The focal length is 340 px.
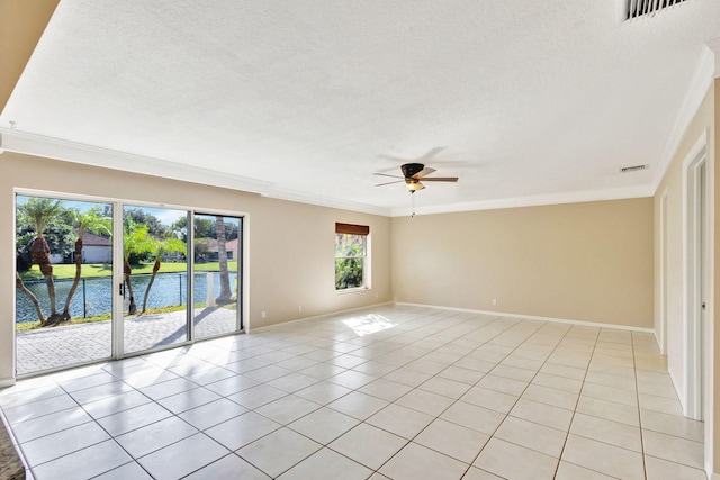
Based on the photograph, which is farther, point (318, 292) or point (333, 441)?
point (318, 292)

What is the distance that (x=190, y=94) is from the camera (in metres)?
2.57

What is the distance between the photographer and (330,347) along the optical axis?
4.85 metres

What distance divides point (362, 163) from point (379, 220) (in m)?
4.28

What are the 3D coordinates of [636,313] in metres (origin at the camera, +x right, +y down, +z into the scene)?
(4.71, 1.25, 5.87)

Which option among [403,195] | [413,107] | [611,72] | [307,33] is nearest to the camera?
[307,33]

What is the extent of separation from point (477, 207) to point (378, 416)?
5.67 m

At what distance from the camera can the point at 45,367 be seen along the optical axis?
3844 millimetres

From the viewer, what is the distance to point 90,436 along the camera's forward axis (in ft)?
8.39

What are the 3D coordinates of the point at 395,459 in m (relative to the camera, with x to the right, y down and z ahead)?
(0.24, 1.46, 2.29)

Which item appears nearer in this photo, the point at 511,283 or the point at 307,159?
the point at 307,159

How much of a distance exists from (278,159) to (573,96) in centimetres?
312

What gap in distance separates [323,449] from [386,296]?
6458 millimetres

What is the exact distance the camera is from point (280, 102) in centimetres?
270

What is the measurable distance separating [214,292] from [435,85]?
4.56m

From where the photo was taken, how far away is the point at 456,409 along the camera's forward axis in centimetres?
298

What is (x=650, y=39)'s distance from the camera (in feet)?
6.30

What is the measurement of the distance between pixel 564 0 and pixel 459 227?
6.36m

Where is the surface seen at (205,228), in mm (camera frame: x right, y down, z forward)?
(-2403, -175, 5348)

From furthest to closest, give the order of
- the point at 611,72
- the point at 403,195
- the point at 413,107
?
the point at 403,195 → the point at 413,107 → the point at 611,72

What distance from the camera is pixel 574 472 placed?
7.04ft

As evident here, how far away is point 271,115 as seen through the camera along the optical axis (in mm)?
2938

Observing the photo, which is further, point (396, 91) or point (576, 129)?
point (576, 129)
